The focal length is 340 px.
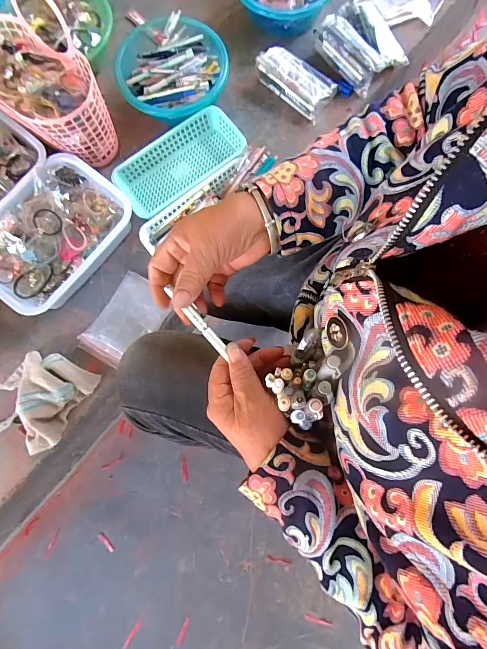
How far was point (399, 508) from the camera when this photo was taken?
186mm

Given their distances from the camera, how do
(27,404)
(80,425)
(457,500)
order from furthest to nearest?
(80,425)
(27,404)
(457,500)

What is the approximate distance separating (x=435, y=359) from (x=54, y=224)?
0.726m

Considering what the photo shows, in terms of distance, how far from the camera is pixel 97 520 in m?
0.801

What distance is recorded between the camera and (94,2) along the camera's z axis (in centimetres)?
80.4

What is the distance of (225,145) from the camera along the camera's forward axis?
2.520ft

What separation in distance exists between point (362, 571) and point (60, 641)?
0.862 metres

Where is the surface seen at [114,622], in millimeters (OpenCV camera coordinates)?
(-270, 644, 743)

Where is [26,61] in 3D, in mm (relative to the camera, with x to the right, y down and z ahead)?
(-384, -471, 668)

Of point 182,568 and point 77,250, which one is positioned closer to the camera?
point 77,250

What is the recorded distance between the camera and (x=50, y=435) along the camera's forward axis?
0.646 m

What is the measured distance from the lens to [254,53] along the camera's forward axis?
0.802 meters

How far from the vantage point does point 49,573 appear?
786 mm

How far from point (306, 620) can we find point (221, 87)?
1145mm

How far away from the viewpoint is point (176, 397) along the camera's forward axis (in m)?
0.402

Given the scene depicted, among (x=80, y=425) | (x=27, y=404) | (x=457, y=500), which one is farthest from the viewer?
(x=80, y=425)

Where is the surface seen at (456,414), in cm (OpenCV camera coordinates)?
(8.5, 3.6, 12.6)

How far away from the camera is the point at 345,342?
0.232m

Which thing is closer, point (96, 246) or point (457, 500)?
point (457, 500)

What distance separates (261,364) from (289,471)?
100 mm

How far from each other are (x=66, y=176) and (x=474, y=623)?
83.0 centimetres

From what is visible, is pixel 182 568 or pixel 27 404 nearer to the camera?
pixel 27 404

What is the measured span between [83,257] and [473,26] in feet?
4.120
